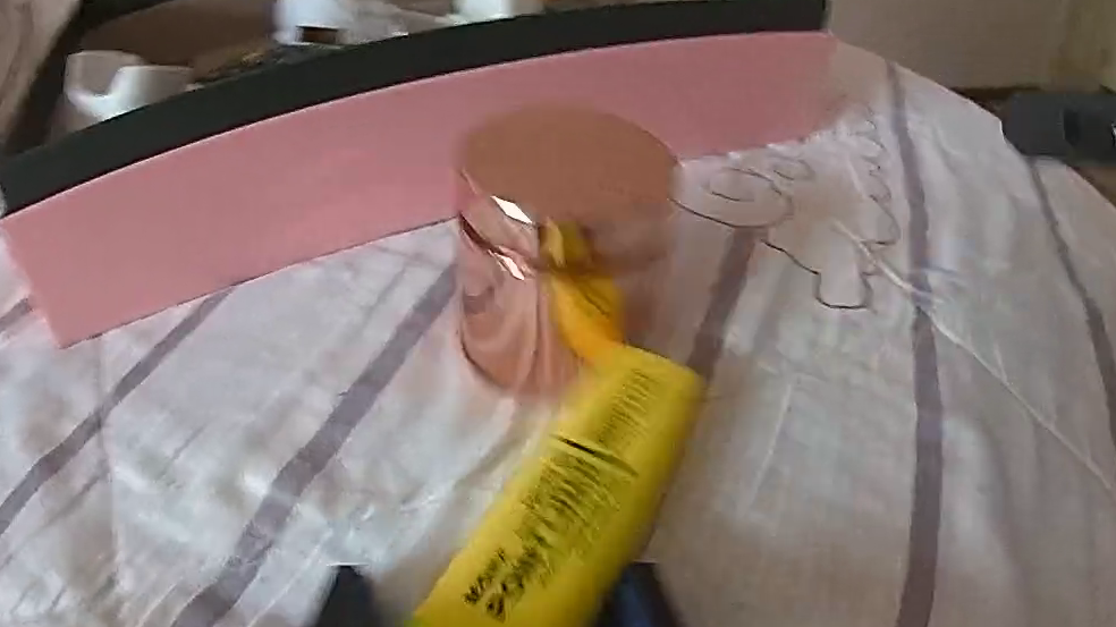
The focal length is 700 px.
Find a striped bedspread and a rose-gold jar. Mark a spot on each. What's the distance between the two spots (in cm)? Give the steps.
Striped bedspread: at (979, 484), depth: about 13.0 cm
Rose-gold jar: at (569, 168), depth: about 13.3 cm
Offset in the image plane: about 11.6 cm
Depth offset = 13.3 - 13.0 = 0.3 cm
Distance = sqrt(offset in the image plane^2 + depth offset^2) = sqrt(11.6^2 + 0.3^2) = 11.6 cm
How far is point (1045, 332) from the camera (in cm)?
16.1
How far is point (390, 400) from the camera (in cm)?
15.6
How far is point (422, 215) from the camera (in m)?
0.20
